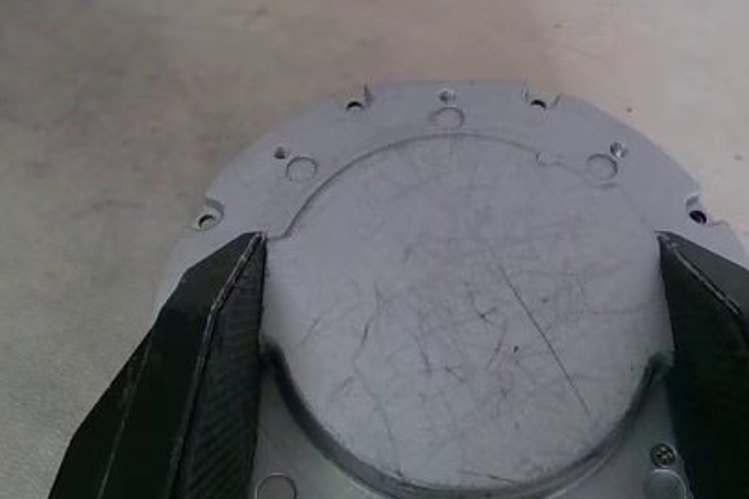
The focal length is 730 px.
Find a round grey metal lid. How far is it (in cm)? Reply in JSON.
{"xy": [465, 326], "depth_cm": 9.5}
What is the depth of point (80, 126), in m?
0.149
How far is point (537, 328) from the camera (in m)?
0.094
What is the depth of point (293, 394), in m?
0.092
